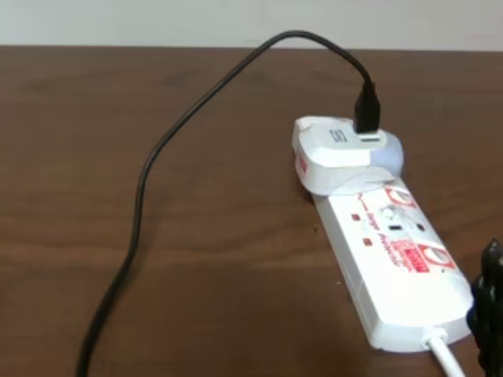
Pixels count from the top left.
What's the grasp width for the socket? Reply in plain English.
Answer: The estimated width of the socket is 6.5 cm.
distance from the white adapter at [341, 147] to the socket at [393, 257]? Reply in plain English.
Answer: The real-world distance between the white adapter and the socket is approximately 7.8 cm.
